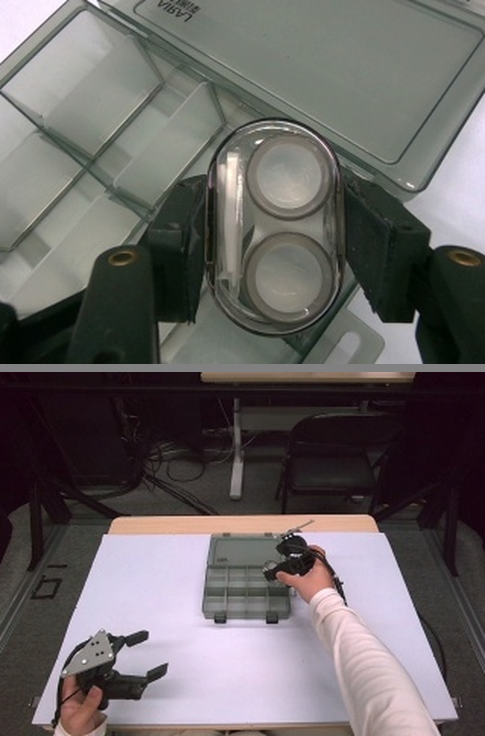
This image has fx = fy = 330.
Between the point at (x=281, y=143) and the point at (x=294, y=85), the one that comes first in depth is the point at (x=281, y=143).
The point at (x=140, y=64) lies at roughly 0.175 m from the camera.
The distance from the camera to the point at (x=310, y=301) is 0.079 m.
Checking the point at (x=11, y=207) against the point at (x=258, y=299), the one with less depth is the point at (x=258, y=299).
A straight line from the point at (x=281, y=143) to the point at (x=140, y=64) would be 0.124 m long.
